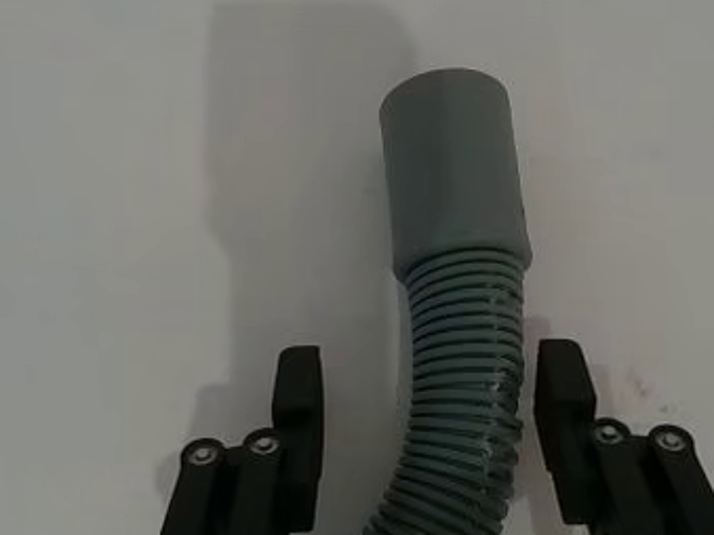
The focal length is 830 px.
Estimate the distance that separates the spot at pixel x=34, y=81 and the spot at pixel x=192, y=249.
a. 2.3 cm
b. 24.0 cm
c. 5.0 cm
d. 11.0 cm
c
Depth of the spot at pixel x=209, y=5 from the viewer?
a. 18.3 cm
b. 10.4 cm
a
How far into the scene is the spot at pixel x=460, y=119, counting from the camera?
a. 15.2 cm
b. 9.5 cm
a
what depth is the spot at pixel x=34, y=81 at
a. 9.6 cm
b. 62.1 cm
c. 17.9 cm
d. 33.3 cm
c
